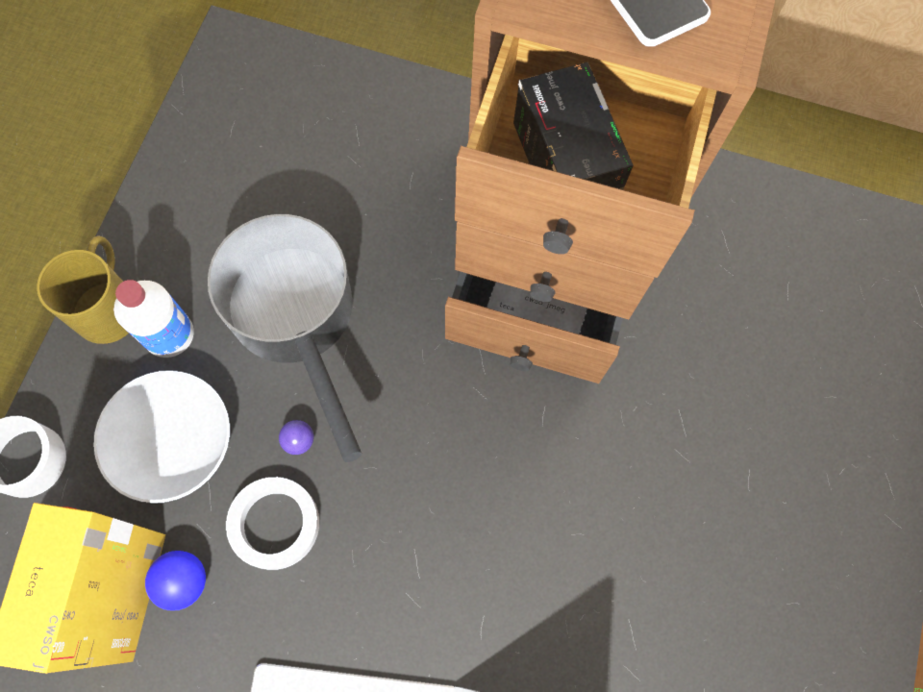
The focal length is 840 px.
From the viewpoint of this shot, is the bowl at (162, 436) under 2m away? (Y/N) Y
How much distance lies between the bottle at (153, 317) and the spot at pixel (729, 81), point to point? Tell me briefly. Estimated: 0.68m.
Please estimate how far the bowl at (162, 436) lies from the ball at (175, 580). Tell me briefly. Roughly 0.20m in a straight line.
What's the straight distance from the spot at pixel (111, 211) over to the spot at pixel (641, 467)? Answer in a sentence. That's roughly 0.79m.
